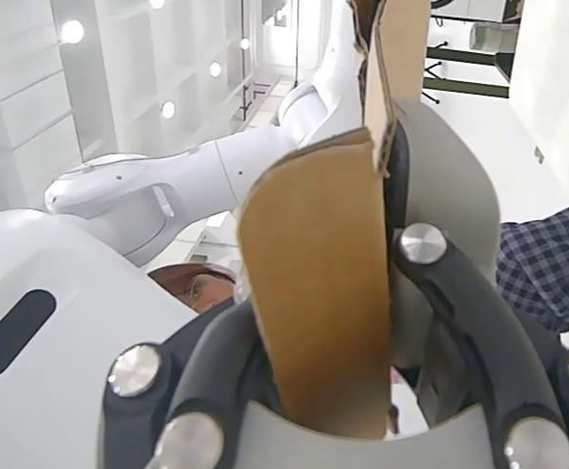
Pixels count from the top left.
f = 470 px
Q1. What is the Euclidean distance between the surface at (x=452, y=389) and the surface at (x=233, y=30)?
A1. About 7194 millimeters.

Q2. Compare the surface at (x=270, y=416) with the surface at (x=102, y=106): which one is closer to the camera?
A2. I'd say the surface at (x=270, y=416).

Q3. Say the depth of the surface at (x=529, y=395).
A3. Looks like 64 millimeters.

